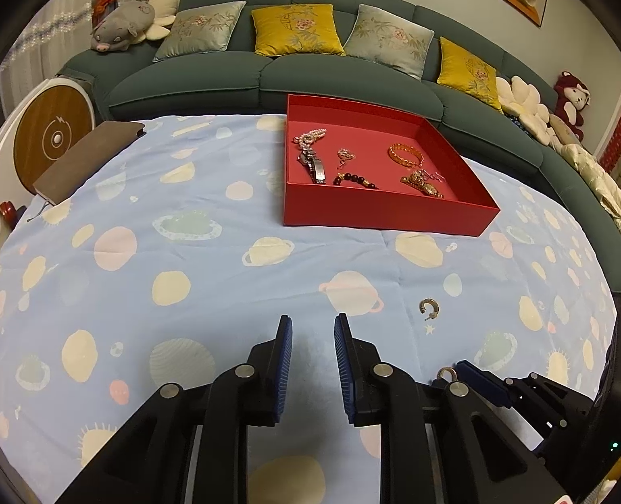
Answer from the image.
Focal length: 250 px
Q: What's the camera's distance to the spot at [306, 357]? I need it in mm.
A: 161 mm, roughly.
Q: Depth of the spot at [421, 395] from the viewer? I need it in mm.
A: 68 mm or so.
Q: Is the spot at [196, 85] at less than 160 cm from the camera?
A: yes
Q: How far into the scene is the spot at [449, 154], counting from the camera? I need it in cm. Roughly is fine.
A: The depth is 31 cm.
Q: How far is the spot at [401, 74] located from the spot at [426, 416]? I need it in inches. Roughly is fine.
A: roughly 48 in
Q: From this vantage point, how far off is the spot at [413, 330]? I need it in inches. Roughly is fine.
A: Its depth is about 7 in.
